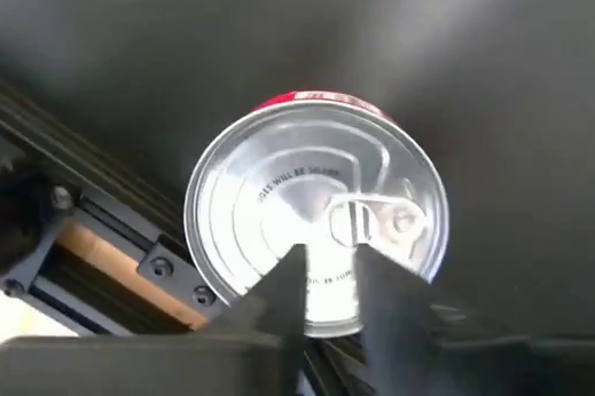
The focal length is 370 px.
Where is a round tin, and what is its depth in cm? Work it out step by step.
Position in the image: (315, 177)
Edges: (211, 286), (414, 143)
Span in the image = sqrt((414 - 211)^2 + (286 - 143)^2) = 248 px
Physical span: about 8.4 cm
Distance = focal length * physical span / span in the image = 370 * 8.4 / 248 = 12.5 cm
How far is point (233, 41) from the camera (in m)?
0.139
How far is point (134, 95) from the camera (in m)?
0.150
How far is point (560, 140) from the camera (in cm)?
14.5
